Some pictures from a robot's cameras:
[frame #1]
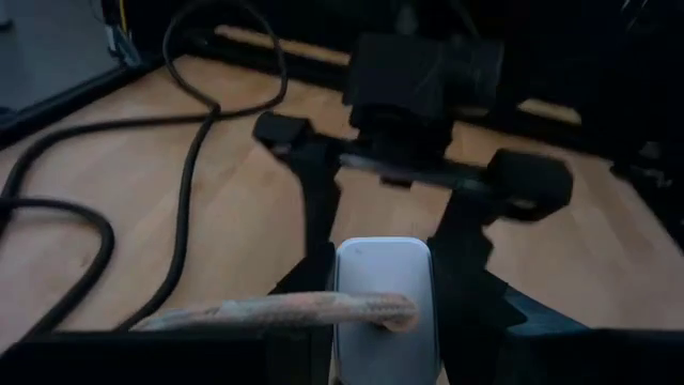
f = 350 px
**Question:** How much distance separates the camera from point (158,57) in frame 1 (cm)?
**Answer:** Point (158,57) in frame 1 sits about 51.9 centimetres away.

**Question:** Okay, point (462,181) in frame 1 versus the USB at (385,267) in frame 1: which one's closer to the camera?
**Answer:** the USB at (385,267) in frame 1

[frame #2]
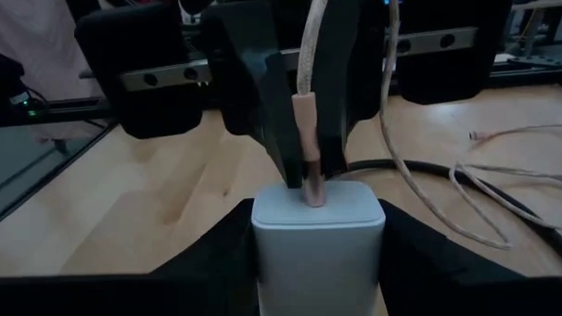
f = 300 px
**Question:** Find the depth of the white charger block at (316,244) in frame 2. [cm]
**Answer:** Approximately 7.7 centimetres.

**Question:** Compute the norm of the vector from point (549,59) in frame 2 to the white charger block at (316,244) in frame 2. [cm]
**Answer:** Looks like 62.4 centimetres.

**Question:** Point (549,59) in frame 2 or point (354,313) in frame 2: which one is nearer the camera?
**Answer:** Point (354,313) in frame 2, I think.

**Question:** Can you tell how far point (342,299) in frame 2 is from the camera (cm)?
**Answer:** Maybe 8.5 centimetres.

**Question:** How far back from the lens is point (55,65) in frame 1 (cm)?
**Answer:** I'd estimate 211.8 centimetres.

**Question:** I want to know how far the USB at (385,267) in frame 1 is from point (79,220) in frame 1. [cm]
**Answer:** It's about 31.0 centimetres.

